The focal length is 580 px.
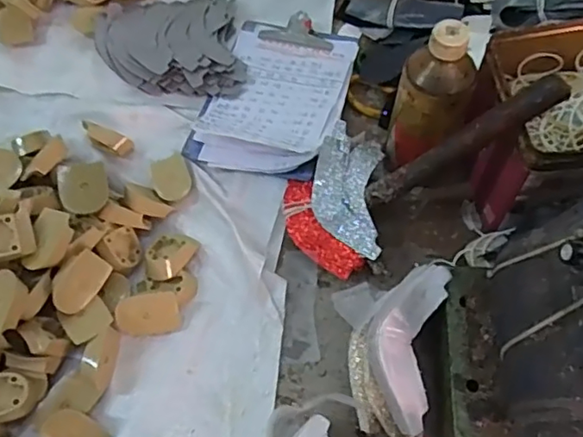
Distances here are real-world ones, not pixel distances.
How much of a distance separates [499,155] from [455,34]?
0.402 feet

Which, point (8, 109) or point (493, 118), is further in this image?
point (8, 109)

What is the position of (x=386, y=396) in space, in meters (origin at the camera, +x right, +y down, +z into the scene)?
(0.077, 0.143, 0.469)

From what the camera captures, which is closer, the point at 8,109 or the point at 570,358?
the point at 570,358

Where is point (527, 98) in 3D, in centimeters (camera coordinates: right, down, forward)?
(18.5, -9.4, 46.0)

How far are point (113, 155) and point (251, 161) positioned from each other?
16.0cm

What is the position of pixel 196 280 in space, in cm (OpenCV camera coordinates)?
(-9.6, 6.2, 58.5)

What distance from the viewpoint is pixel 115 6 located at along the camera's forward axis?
0.739m

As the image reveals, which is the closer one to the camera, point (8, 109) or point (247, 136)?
point (247, 136)

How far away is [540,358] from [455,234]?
0.221 m

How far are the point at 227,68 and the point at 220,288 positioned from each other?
0.266 m

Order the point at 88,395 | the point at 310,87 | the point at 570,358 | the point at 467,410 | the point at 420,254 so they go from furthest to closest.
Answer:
the point at 310,87, the point at 420,254, the point at 88,395, the point at 467,410, the point at 570,358

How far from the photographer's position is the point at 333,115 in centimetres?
64.0

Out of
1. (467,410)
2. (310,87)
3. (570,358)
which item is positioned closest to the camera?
(570,358)

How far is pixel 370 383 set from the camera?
479mm

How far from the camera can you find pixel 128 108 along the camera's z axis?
2.227ft

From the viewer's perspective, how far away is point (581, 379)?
0.367 metres

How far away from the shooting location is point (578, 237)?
1.198 ft

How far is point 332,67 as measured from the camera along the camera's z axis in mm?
689

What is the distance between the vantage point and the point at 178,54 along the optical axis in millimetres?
679

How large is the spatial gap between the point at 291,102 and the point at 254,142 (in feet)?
0.291

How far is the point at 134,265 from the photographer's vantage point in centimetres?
58.5

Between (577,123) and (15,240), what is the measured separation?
20.13 inches
